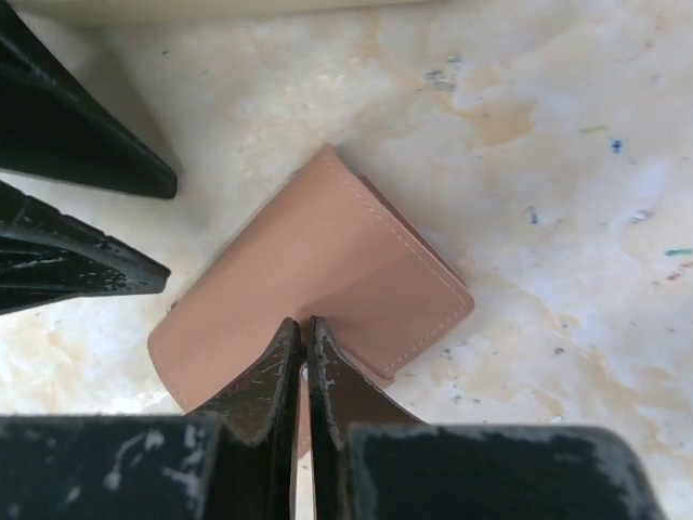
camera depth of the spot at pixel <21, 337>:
8.2 inches
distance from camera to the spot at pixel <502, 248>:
6.9 inches
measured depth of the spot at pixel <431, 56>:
6.3 inches
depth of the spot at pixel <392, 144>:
6.6 inches
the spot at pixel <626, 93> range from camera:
6.2 inches
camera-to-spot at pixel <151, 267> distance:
5.8 inches
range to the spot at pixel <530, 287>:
7.0 inches
